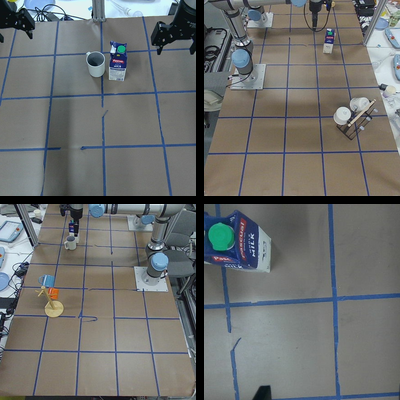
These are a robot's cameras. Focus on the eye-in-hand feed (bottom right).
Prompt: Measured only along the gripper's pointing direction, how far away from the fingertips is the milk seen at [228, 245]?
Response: 13.2 cm

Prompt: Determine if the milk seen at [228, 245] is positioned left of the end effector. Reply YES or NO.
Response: YES

